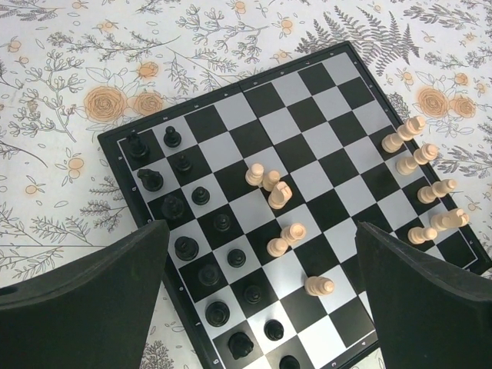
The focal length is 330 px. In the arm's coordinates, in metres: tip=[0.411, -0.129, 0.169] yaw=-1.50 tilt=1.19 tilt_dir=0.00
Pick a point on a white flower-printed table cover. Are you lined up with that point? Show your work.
White flower-printed table cover: at (61, 67)
Going straight down, the gripper lands at: (238, 258)
Gap right in the picture ≈ -0.178 m
Gap up in the picture ≈ 0.184 m
Picture right, in the arm's axes = (cos(yaw), sin(yaw)) = (cos(-1.50), sin(-1.50)) = (0.071, -0.997)
Picture up, in the arm's axes = (-sin(yaw), cos(yaw)) = (0.997, 0.071)
Move = gap right × picture right + gap up × picture up = -0.178 × (0.071, -0.997) + 0.184 × (0.997, 0.071) = (0.171, 0.191) m
Goal = tip + move = (0.411, -0.129) + (0.171, 0.191) = (0.582, 0.062) m
Distance to move = √(0.171² + 0.191²) = 0.256 m
Lined up (within 0.02 m)? 0.256 ≥ 0.02, so no
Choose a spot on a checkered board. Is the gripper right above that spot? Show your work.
Checkered board: at (304, 119)
Going straight down, the gripper lands at: (238, 258)
Gap right in the picture ≈ 0.062 m
Gap up in the picture ≈ 0.139 m
Picture right, in the arm's axes = (cos(yaw), sin(yaw)) = (cos(-1.50), sin(-1.50)) = (0.071, -0.997)
Picture up, in the arm's axes = (-sin(yaw), cos(yaw)) = (0.997, 0.071)
Move = gap right × picture right + gap up × picture up = 0.062 × (0.071, -0.997) + 0.139 × (0.997, 0.071) = (0.143, -0.052) m
Goal = tip + move = (0.411, -0.129) + (0.143, -0.052) = (0.554, -0.181) m
Distance to move = √(0.143² + (-0.052)²) = 0.152 m
Lined up (within 0.02 m)? 0.152 ≥ 0.02, so no
